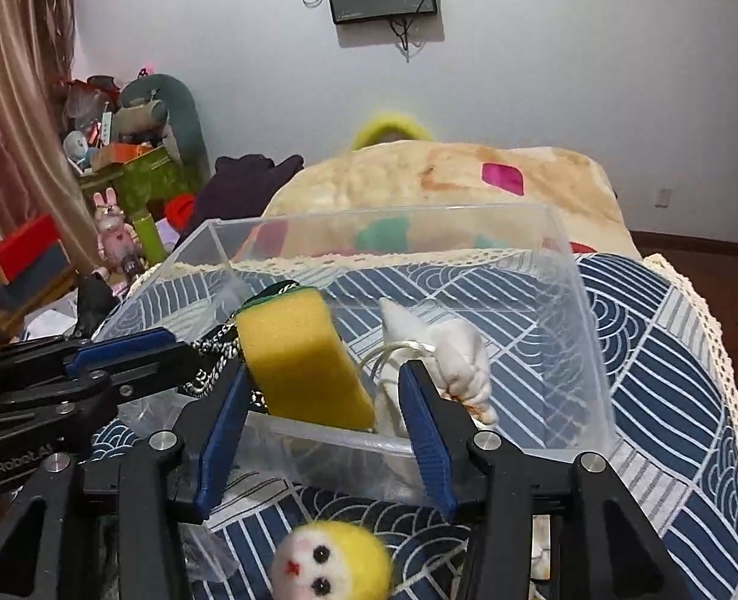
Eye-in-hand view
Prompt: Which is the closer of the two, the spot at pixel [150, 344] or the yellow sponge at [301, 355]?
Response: yellow sponge at [301, 355]

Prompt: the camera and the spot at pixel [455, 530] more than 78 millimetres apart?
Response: Yes

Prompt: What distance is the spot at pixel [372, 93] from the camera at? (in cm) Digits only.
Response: 132.7

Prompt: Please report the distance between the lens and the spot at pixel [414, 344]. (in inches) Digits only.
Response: 6.0

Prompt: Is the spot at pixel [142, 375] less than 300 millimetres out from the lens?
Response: Yes

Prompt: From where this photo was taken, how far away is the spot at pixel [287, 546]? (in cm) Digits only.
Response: 11.8

